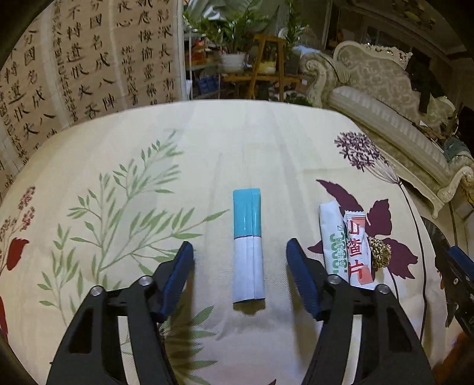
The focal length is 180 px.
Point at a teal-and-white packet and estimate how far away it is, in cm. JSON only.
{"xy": [248, 246], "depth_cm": 12.2}
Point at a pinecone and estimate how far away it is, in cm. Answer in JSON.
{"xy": [378, 252], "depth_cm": 11.2}
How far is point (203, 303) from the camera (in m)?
0.103
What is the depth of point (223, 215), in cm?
14.7
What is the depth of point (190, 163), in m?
0.185
